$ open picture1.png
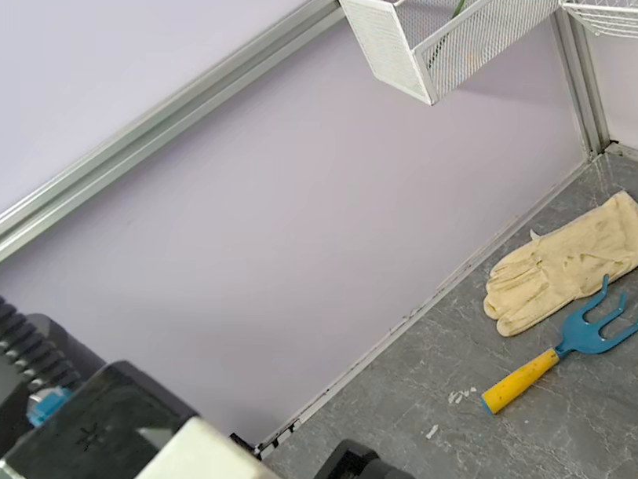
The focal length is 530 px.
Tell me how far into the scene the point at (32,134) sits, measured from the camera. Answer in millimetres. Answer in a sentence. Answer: The point at (32,134) appears at a camera distance of 609 mm.
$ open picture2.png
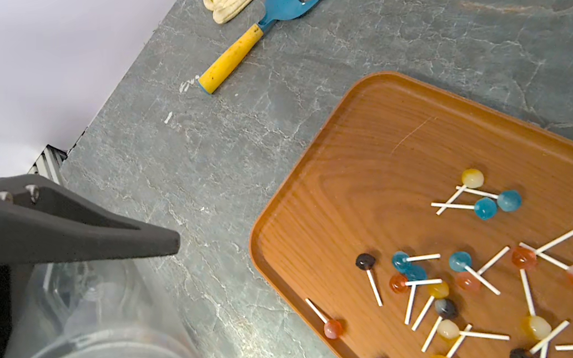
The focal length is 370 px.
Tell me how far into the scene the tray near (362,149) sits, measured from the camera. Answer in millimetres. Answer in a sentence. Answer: Relative to the camera, the tray near (362,149) sits at a depth of 385 mm.
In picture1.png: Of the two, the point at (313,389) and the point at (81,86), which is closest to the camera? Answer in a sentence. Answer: Measured from the camera, the closer of the point at (313,389) and the point at (81,86) is the point at (81,86).
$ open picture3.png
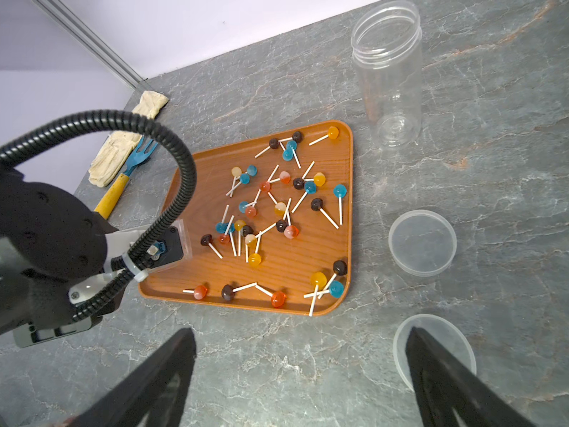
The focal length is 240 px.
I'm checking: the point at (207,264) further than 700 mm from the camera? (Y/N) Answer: N
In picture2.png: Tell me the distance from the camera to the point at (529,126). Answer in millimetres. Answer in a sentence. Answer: The point at (529,126) sits 327 mm from the camera.
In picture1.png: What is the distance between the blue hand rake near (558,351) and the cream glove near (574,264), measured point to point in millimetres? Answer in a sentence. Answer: distance from the blue hand rake near (558,351) to the cream glove near (574,264) is roughly 131 mm
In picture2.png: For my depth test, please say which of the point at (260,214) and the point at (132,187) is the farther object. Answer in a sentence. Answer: Comparing how far the point at (260,214) and the point at (132,187) are from the camera, the farther is the point at (132,187).
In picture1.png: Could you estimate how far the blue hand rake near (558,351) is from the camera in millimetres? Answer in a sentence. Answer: The camera's distance to the blue hand rake near (558,351) comes out to 568 mm.
